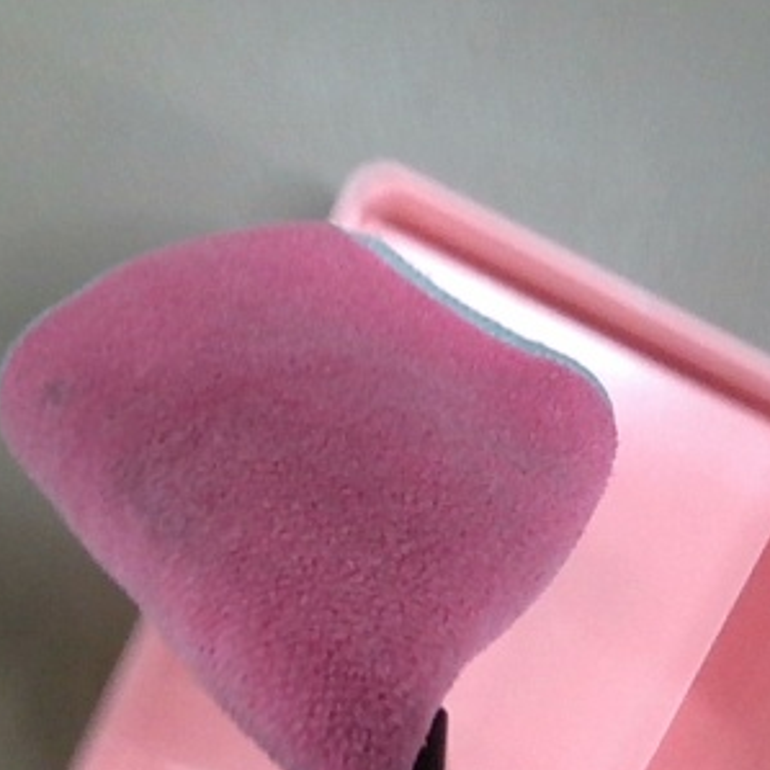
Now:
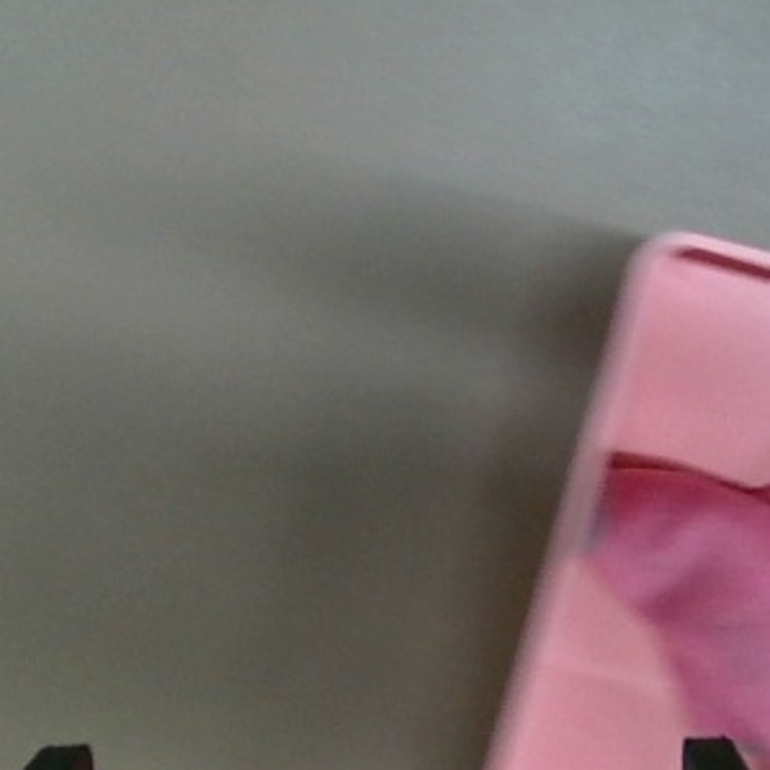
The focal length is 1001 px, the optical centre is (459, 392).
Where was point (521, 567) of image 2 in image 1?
hidden
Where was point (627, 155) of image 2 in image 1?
[356, 118]
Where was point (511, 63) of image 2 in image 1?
[263, 5]
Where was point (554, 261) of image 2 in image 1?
[271, 203]
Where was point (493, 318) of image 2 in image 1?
hidden
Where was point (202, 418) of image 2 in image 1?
out of view
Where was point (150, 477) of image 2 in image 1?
out of view
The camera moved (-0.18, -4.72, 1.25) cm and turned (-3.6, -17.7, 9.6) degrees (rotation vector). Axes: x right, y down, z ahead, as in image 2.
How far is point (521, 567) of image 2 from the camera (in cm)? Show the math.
Same point in image 1: hidden, so can't triangulate
Estimated depth ~ 41.4 cm
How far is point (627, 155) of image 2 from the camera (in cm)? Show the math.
Same point in image 1: (356, 118)
Lens distortion: small
Without the rotation = (356, 118) rotated by (3.6, 17.7, -9.6) degrees = (617, 41)
Shift in y = 41 - 155 = -114 px
Pixels from centre = 41 - 392 = -351 px
Depth = (focal length * move down - pixels from centre * move ahead) / shift = (1001 * (-4.72) - (-351) * 1.25) / (-114) = (-4724.72 - (-438.75)) / (-114) = -4285.97 / (-114) = 37.6 cm
